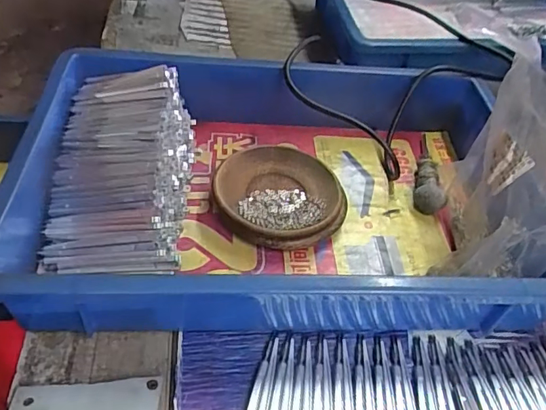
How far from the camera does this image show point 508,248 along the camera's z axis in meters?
0.39

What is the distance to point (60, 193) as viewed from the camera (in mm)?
407

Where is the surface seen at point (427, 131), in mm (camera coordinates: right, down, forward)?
(174, -83, 566)

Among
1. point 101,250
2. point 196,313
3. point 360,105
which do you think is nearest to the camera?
point 196,313

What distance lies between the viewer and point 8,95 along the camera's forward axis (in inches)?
60.08

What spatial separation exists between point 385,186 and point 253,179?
0.451 feet

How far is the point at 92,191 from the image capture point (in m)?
0.40

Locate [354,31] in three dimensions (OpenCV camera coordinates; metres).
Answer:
(0.094, -0.200, 0.582)

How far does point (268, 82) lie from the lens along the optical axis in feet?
1.72

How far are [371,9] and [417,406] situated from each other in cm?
60.8

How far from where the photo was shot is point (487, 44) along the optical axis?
594mm

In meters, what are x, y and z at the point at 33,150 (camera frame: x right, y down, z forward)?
(-0.189, -0.043, 0.402)

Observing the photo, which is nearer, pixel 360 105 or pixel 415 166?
pixel 415 166

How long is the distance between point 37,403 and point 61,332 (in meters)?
0.06

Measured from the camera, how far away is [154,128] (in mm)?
419

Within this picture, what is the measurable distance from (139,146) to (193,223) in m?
0.08

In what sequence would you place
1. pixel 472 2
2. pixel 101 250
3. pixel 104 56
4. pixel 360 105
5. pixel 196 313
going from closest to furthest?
1. pixel 196 313
2. pixel 101 250
3. pixel 104 56
4. pixel 360 105
5. pixel 472 2

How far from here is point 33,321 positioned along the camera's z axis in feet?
1.16

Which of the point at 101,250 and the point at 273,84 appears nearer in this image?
the point at 101,250

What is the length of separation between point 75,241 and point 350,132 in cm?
31.2

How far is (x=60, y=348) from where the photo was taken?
361 mm

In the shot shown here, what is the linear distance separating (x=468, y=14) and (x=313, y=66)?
44.0 cm

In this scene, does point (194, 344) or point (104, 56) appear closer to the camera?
point (194, 344)
